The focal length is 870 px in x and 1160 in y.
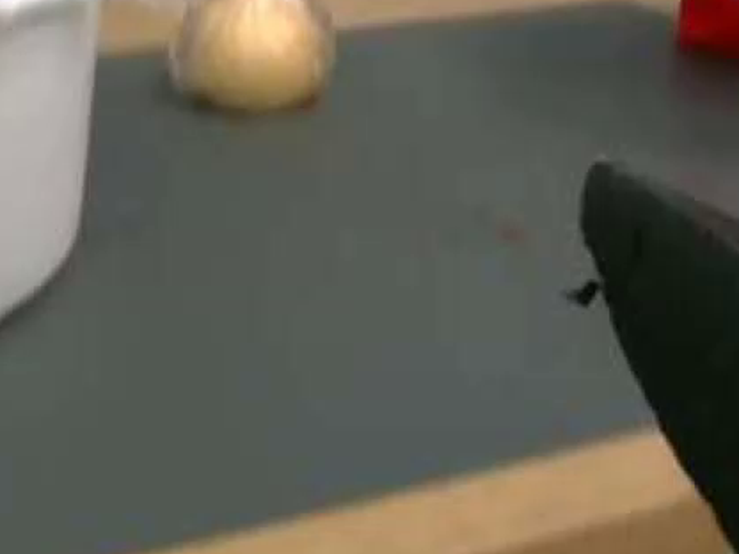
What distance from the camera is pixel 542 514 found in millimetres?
252

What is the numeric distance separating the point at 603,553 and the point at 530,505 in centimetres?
2.2

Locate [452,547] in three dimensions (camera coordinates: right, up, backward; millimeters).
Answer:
(20, -53, -239)

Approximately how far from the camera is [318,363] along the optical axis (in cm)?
29.2

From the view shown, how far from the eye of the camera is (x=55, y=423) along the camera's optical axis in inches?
9.98

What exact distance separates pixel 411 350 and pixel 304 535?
82mm

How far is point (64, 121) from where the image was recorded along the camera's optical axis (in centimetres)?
28.8

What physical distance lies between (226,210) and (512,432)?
0.511ft

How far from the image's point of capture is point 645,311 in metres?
0.12

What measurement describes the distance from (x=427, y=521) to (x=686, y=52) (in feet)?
1.45

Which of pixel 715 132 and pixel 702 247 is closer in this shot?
pixel 702 247

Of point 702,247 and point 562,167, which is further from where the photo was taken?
point 562,167

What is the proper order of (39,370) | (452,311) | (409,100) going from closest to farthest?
(39,370) → (452,311) → (409,100)

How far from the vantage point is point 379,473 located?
0.835ft

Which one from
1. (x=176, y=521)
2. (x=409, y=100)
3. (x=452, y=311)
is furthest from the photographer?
(x=409, y=100)

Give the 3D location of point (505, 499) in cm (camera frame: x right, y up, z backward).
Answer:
(3.5, -4.6, -25.5)

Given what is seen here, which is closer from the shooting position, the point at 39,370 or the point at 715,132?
the point at 39,370

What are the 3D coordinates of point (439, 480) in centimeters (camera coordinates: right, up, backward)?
(1.8, -4.3, -25.5)

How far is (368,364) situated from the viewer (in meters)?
0.29

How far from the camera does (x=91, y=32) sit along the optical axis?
0.973ft

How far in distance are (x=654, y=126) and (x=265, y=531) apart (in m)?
0.33

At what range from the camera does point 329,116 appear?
479mm

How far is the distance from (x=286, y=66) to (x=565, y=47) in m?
0.23
